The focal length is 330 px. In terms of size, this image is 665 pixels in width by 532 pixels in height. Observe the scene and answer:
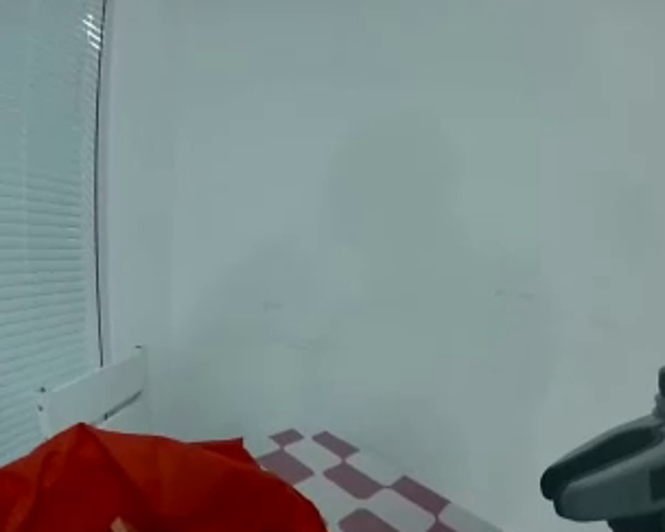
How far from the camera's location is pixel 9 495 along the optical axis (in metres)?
0.082

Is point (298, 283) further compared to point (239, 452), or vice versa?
point (298, 283)

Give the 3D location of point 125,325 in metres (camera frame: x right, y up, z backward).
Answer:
(-0.479, -0.118, -0.673)

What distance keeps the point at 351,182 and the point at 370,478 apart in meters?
0.619

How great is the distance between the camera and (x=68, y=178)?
0.536m

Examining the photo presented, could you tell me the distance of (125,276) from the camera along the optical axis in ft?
2.228

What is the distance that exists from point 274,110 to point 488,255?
1.911ft

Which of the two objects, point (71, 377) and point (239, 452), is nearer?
point (239, 452)

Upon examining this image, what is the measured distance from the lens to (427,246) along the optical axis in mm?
797

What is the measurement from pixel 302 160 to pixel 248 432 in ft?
2.379

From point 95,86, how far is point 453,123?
0.765 meters

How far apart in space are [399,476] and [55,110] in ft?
3.011

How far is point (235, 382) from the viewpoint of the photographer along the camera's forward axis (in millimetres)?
844

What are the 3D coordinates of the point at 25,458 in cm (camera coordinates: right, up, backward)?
(-16.4, -9.9, -10.5)

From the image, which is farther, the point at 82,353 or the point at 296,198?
the point at 296,198

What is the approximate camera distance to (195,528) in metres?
0.142

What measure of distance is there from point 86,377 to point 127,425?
218 mm

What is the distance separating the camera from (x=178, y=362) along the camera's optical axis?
868mm

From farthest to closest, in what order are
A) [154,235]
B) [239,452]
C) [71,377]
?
[154,235], [71,377], [239,452]

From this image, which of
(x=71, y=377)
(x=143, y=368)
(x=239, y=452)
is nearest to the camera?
(x=239, y=452)

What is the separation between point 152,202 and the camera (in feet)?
2.570

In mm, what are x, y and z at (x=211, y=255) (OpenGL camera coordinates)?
(-311, 40, -858)

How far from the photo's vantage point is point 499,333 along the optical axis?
76.3 cm
